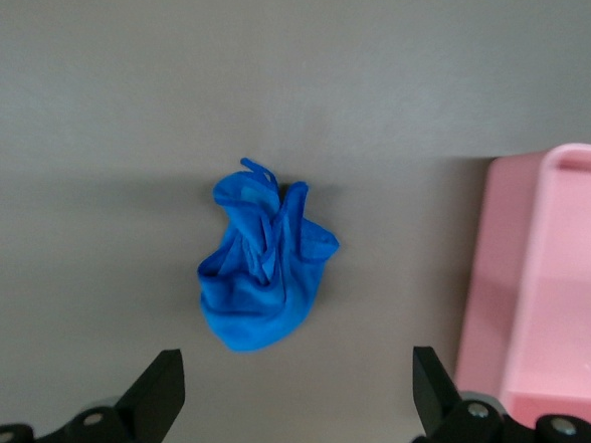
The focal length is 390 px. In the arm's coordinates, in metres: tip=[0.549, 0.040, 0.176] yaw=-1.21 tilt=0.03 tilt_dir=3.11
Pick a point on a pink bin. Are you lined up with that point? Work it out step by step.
Pink bin: at (564, 272)
Going straight down, the gripper lands at: (311, 256)
Gap right in the image: about 0.226 m
Gap up in the image: about -0.022 m
Image right, in the arm's axes = (cos(yaw), sin(yaw)) = (cos(-1.21), sin(-1.21)) = (0.353, -0.936)
Image up, in the arm's axes = (-sin(yaw), cos(yaw)) = (0.936, 0.353)
Move = gap right * image right + gap up * image up = 0.226 * (0.353, -0.936) + (-0.022) * (0.936, 0.353) = (0.059, -0.219) m
Target = tip + move = (0.549, 0.040) + (0.059, -0.219) = (0.608, -0.179) m
Distance to move = sqrt(0.059^2 + (-0.219)^2) = 0.227 m
Lined up (within 0.02 m)? 0.227 >= 0.02, so no
